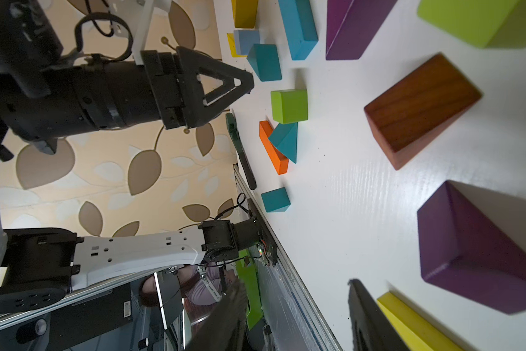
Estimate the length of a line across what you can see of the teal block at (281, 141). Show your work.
Real span ≈ 3.5 cm
Edge pixels: (270, 141), (297, 142)
Apparent span = √((297 − 270)² + (142 − 141)²) = 27 px
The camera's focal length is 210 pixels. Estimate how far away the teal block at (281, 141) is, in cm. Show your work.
Depth = focal length × real span ÷ apparent span = 210 × 3.5 ÷ 27 = 27.2 cm
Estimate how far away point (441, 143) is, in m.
0.109
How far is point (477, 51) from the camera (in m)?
0.088
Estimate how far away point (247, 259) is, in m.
0.805
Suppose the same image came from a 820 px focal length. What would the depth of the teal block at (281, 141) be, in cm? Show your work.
Depth = focal length × real span ÷ apparent span = 820 × 3.5 ÷ 27 = 106.3 cm
